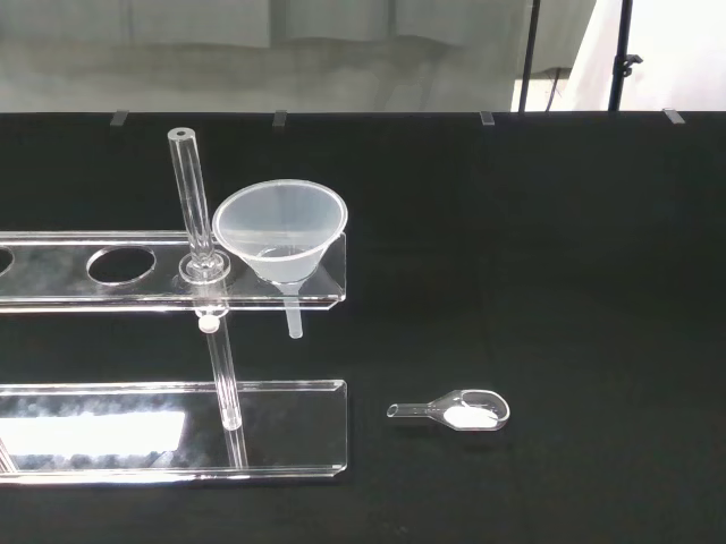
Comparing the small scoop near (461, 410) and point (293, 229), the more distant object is the small scoop near (461, 410).
